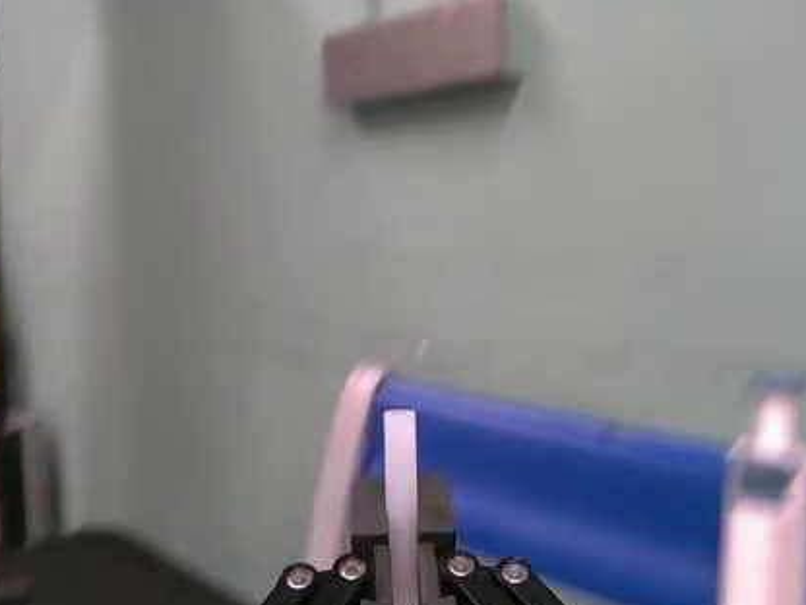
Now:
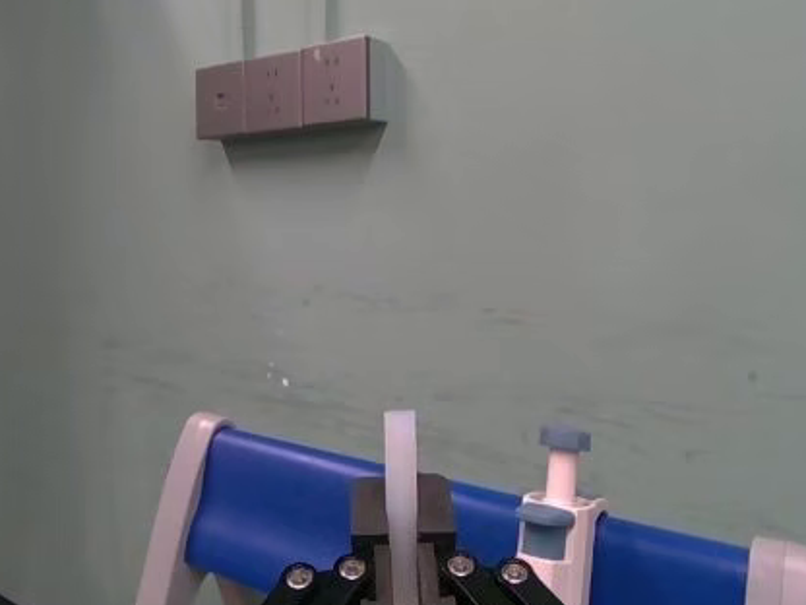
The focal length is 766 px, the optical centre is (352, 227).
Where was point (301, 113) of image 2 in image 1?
[432, 72]
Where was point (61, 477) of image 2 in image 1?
[204, 441]
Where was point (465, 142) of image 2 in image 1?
[610, 91]
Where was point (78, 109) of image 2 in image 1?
[207, 84]
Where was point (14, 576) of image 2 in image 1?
[164, 534]
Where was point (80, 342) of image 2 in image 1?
[217, 311]
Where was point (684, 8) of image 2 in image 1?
out of view
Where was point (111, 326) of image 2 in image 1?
[247, 295]
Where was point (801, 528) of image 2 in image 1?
out of view
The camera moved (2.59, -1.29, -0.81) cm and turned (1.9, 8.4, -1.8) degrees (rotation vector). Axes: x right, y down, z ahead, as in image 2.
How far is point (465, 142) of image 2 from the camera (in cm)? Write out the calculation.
In image 1: (610, 91)
Lens distortion: small
Without the rotation = (610, 91) rotated by (-1.9, -8.4, 1.8) degrees = (493, 128)
Shift in x = 493 − 465 = 28 px
Pixels from centre = 493 − 352 = 141 px
Depth = (focal length × move right − pixels from centre × move ahead) ÷ shift = (766 × 2.59 − 141 × (-0.81)) ÷ 28 = (1983.94 − (-114.21)) ÷ 28 = 2098.15 ÷ 28 = 74.9 cm
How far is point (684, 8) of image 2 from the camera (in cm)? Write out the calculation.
In image 1: out of view, so can't triangulate
Estimated depth ≈ 62.5 cm
